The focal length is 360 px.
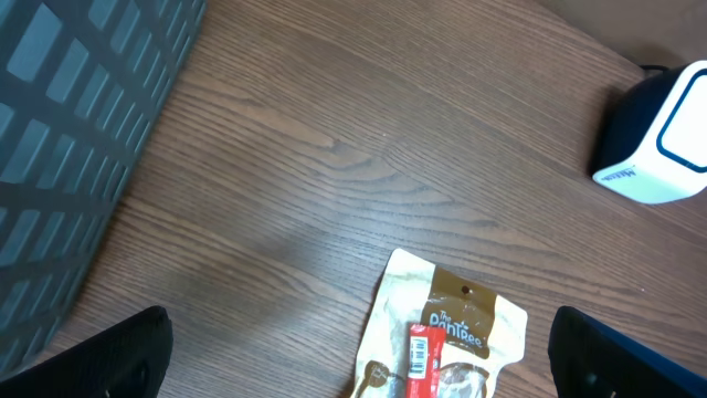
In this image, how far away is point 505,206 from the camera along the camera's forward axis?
370 mm

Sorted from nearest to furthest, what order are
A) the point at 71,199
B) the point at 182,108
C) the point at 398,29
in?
the point at 71,199 → the point at 182,108 → the point at 398,29

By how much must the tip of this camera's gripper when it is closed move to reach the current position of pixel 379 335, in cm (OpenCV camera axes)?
(2.3, 8.7, 22.3)

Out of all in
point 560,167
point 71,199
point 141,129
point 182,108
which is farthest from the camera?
point 560,167

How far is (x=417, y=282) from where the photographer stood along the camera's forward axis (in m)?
0.330

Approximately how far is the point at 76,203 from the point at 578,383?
0.857 ft

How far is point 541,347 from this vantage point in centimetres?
9.0

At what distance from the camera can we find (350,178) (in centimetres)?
33.7

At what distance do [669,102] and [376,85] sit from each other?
27.4 centimetres

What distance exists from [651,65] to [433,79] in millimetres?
280

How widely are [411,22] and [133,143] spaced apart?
0.283 m

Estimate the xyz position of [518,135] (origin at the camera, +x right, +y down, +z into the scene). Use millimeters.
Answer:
(175, -69, 382)

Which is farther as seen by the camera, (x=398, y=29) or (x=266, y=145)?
(x=398, y=29)

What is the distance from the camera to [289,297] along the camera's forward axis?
1.034 feet

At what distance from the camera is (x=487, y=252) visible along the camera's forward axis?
0.360 m

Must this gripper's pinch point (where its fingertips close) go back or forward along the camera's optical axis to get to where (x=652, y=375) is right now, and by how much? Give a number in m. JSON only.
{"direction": "back", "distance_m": 0.033}

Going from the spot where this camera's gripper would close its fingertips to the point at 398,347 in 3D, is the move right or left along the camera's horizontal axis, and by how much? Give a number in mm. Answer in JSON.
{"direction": "right", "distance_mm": 39}

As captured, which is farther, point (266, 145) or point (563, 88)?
point (563, 88)

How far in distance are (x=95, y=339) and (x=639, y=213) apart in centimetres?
50.5

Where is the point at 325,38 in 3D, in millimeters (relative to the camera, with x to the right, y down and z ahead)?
(-29, -156, 345)

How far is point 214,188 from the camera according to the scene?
1.017 ft

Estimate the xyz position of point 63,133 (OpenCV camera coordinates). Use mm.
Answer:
(-144, -33, 175)

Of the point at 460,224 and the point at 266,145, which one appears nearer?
the point at 266,145

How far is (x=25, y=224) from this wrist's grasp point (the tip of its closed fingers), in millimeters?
180

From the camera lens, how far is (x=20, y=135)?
5.81 inches

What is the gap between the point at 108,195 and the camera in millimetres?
259

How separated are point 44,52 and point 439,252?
12.29 inches
